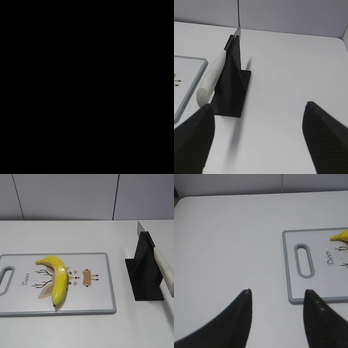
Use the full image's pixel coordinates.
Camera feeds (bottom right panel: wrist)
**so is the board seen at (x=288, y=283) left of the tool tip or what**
No.

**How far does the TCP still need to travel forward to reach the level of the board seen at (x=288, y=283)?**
25.5 centimetres.

